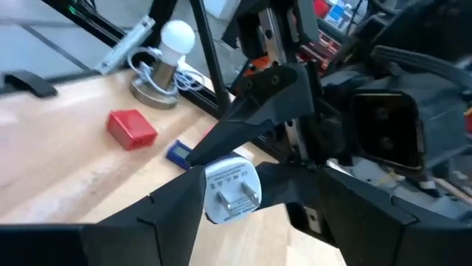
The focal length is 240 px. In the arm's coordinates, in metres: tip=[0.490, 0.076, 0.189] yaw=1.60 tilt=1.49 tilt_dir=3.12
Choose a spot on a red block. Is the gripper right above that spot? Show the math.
Red block: at (130, 128)
Where the gripper would land: (244, 196)
Offset right in the picture ≈ -0.101 m
Offset up in the picture ≈ 0.204 m
Picture right, in the arm's axes = (cos(yaw), sin(yaw)) = (cos(1.60), sin(1.60)) = (-0.029, 1.000)
Picture up, in the arm's axes = (-sin(yaw), cos(yaw)) = (-1.000, -0.029)
Move = offset right · picture right + offset up · picture up = -0.101 · (-0.029, 1.000) + 0.204 · (-1.000, -0.029) = (-0.201, -0.107) m
Goal = tip + move = (0.490, 0.076) + (-0.201, -0.107) = (0.289, -0.031) m
Length of the move = √((-0.201)² + (-0.107)²) = 0.228 m
Lined up (within 0.02 m)? 0.228 ≥ 0.02, so no
